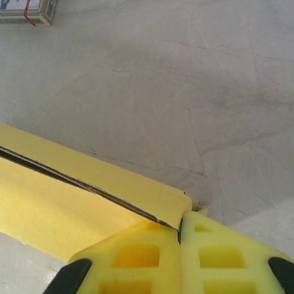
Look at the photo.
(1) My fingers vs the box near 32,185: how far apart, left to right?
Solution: Approximately 51 millimetres to the left.
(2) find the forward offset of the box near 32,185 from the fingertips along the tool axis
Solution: Roughly 12 millimetres ahead of the tips.
